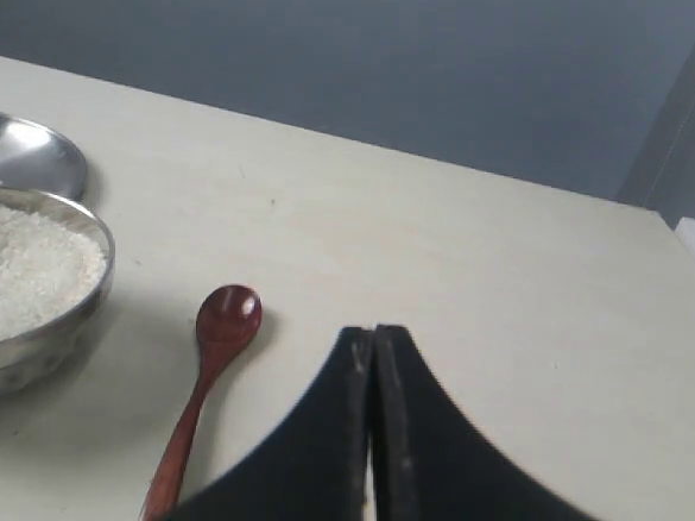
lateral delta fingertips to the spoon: Maybe 0.092 m left.
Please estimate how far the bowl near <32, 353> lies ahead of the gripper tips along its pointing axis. 0.136 m more.
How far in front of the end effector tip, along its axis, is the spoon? Close to 0.227 m.
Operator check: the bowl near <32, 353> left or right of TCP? Left, that's it.
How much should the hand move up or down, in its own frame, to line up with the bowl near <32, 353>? It's 0.087 m down in the gripper's frame.
